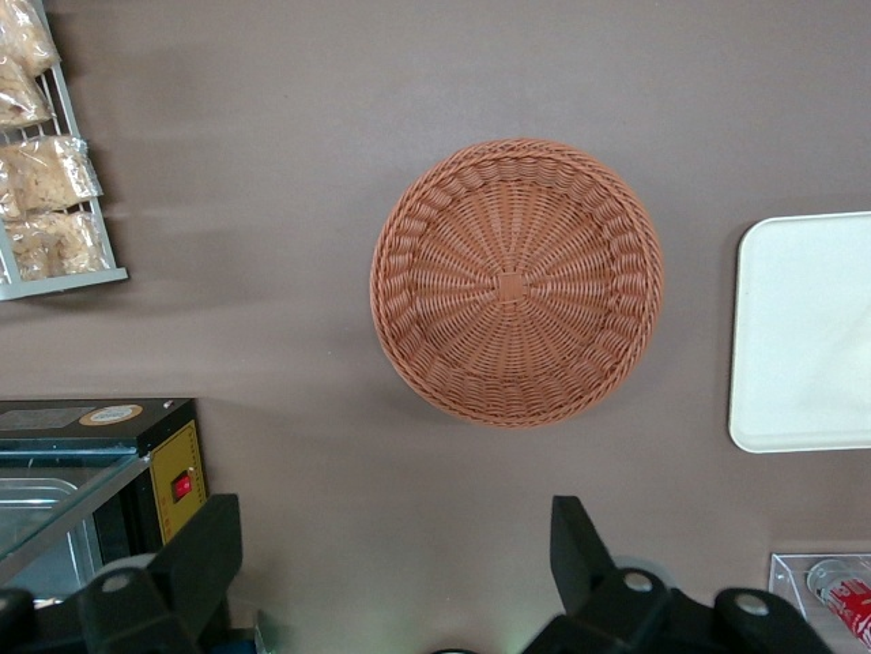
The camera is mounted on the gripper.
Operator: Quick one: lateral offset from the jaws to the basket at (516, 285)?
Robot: About 99 mm right, I think.
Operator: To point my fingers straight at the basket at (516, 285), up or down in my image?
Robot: Up, in its own frame.
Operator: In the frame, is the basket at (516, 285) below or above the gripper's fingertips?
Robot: In the frame, the basket at (516, 285) is above the gripper's fingertips.
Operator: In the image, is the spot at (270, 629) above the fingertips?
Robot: No.
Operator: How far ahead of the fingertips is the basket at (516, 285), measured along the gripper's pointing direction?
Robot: Estimated 426 mm.
